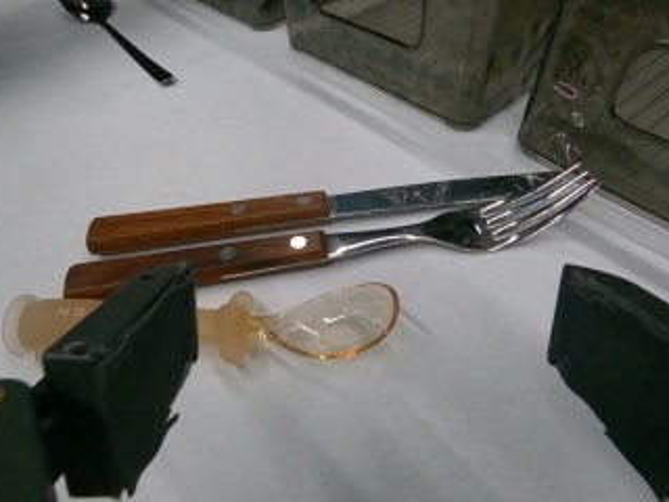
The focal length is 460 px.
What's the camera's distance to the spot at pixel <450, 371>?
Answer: 5.6 inches
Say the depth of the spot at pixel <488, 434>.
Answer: 5.1 inches
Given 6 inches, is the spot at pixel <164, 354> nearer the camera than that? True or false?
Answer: true
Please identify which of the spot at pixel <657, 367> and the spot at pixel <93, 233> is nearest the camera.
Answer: the spot at pixel <657, 367>
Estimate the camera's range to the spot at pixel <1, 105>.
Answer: 10.8 inches
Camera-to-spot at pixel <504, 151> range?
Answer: 8.4 inches
